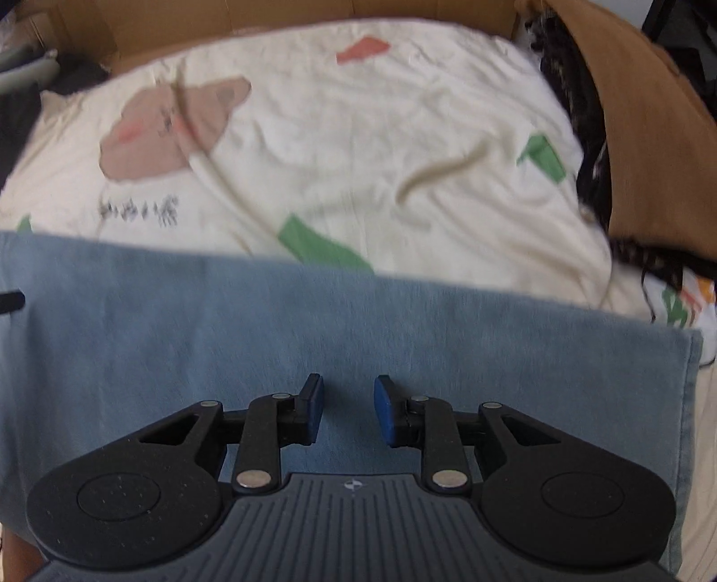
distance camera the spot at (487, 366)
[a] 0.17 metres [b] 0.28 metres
[a]
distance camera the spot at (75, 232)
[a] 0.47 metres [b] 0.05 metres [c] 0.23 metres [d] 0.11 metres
[c]
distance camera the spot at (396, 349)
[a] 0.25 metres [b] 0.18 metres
[b]
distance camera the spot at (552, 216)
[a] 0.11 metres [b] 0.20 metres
[b]
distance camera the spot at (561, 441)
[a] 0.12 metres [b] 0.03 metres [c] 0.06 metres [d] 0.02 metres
[c]
